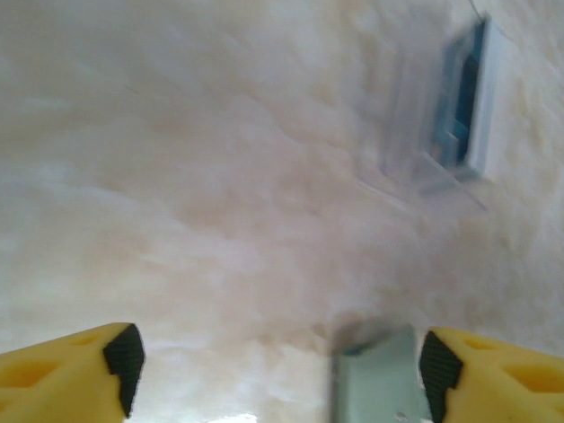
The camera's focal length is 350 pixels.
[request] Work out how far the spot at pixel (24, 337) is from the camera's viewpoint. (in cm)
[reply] Roughly 13.1cm from the viewpoint.
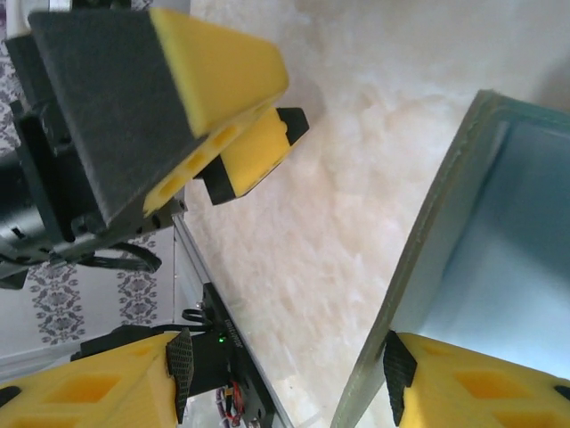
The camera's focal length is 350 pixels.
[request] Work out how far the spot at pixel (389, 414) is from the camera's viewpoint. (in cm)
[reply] Roughly 18.7cm from the viewpoint.
